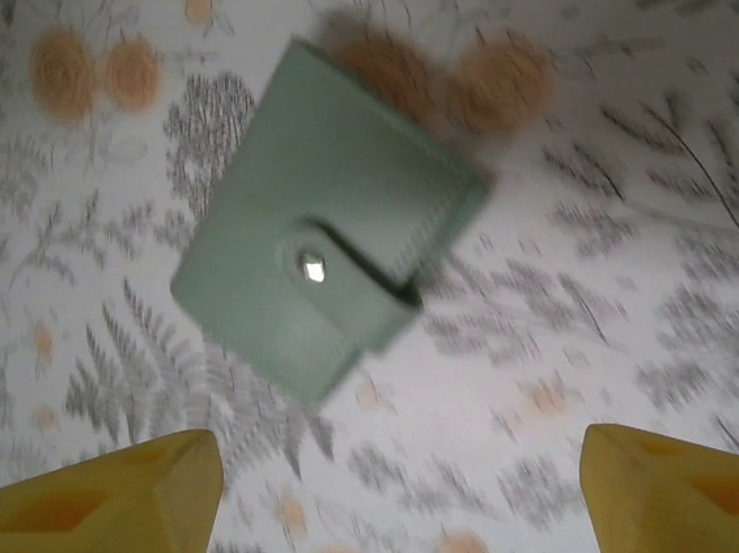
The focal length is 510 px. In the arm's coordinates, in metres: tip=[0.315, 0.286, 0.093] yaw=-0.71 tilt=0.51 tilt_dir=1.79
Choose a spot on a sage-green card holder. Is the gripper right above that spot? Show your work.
Sage-green card holder: at (336, 200)
Where the gripper would land: (496, 333)
Offset right in the picture ≈ -0.044 m
Offset up in the picture ≈ 0.044 m
Picture right, in the arm's axes = (cos(yaw), sin(yaw)) = (cos(-0.71), sin(-0.71)) = (0.758, -0.652)
Picture up, in the arm's axes = (-sin(yaw), cos(yaw)) = (0.652, 0.758)
Move = offset right × picture right + offset up × picture up = -0.044 × (0.758, -0.652) + 0.044 × (0.652, 0.758) = (-0.005, 0.062) m
Goal = tip + move = (0.315, 0.286) + (-0.005, 0.062) = (0.310, 0.348) m
Length of the move = √((-0.005)² + 0.062²) = 0.062 m
Lined up (within 0.02 m)? 0.062 ≥ 0.02, so no
